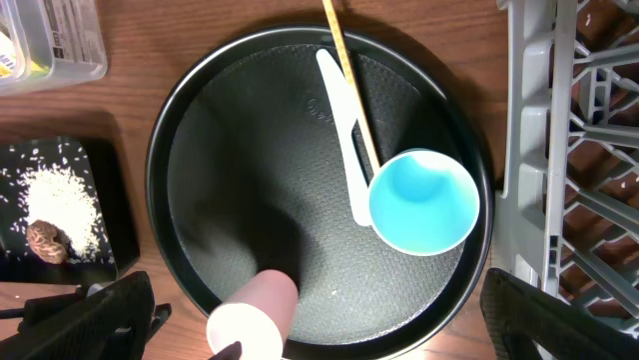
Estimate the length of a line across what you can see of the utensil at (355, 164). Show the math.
Actual size ≈ 16.7 cm
Edge pixels: (330, 54), (369, 225)
Size in pixels = √((369 − 330)² + (225 − 54)²) = 175 px
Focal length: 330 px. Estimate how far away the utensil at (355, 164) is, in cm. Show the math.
Depth = focal length × actual size / size in pixels = 330 × 16.7 / 175 = 31.5 cm
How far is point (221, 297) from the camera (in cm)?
39.8
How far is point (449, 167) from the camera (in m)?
0.221
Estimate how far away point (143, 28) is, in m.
0.347
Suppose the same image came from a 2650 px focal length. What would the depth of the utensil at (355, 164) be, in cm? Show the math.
Depth = focal length × actual size / size in pixels = 2650 × 16.7 / 175 = 252.9 cm
